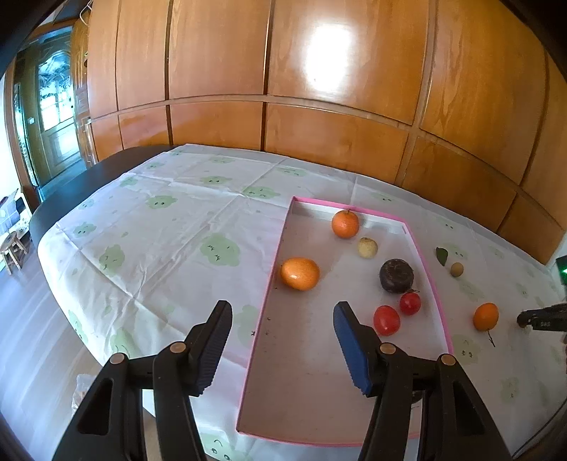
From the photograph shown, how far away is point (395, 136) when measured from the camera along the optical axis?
0.429 meters

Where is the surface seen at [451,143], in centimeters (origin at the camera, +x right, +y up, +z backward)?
(42.0, 25.6, -36.9)

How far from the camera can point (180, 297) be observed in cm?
21.3

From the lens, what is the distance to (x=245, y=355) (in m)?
0.175

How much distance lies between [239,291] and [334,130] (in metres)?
0.459

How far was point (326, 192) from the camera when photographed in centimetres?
40.5

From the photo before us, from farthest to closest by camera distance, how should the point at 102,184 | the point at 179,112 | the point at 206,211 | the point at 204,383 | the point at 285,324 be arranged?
the point at 179,112 > the point at 102,184 > the point at 206,211 > the point at 285,324 > the point at 204,383

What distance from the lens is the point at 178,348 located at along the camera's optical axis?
0.071 metres

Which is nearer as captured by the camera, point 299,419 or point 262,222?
point 299,419

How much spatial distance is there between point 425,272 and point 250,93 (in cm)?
58.2

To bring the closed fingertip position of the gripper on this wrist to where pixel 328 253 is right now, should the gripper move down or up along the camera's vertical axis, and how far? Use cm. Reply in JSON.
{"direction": "up", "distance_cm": 2.6}

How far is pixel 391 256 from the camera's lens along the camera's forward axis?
28.3 centimetres

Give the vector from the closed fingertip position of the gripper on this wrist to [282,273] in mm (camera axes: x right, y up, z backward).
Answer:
(1, 9, -87)

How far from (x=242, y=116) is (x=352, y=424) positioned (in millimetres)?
679

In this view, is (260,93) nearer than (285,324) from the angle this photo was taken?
No

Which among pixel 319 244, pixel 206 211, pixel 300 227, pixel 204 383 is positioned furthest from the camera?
pixel 206 211

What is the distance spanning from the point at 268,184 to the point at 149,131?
0.657m

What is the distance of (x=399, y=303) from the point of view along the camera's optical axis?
0.212m

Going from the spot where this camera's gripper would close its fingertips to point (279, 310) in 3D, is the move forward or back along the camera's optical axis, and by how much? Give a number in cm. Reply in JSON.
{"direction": "forward", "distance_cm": 7.8}

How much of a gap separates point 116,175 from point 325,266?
60.6cm

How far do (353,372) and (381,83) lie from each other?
1.812 feet

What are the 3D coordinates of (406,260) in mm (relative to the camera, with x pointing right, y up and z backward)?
(181, -19, -279)

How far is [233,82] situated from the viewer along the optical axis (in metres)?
0.471

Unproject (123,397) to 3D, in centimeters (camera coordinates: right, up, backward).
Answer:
(-5.3, -5.0, -4.5)

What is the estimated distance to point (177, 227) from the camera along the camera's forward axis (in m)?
0.302

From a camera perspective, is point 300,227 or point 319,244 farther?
point 300,227

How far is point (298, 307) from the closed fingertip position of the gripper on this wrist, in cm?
8.9
